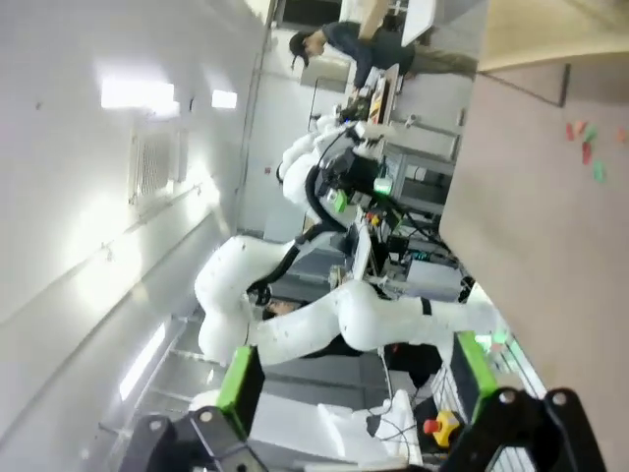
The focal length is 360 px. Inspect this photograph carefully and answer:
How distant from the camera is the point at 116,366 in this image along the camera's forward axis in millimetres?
2545

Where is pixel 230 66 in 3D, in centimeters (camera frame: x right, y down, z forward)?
(-91.9, -214.0, 384.9)

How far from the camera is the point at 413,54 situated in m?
1.851

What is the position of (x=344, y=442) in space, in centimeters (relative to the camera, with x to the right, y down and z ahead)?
(9.4, 49.8, 80.5)

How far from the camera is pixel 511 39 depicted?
318 millimetres

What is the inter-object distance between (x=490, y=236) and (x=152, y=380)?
3.236 metres

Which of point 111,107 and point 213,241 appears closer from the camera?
point 111,107

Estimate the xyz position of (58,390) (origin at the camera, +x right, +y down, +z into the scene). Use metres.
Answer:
(-1.600, 0.935, 1.767)

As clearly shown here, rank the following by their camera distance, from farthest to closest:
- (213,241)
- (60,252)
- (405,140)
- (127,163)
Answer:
(213,241), (405,140), (127,163), (60,252)

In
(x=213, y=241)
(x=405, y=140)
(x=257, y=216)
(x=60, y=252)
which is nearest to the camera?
(x=60, y=252)

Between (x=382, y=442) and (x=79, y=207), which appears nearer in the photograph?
(x=382, y=442)

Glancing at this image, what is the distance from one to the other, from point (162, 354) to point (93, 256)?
1566mm

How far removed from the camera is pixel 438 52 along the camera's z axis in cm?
185.2

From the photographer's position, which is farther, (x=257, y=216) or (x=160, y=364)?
(x=257, y=216)

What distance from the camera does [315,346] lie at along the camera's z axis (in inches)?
31.27

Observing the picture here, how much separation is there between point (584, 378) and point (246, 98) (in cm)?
520.9

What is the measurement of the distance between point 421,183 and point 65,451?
3.248m

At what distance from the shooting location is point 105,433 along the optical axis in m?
2.350

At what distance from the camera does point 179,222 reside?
134.63 inches

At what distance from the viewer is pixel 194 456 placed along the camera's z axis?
0.280ft

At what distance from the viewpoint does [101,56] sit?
162.4cm

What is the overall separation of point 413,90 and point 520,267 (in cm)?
307.0

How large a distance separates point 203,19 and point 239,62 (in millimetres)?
1396
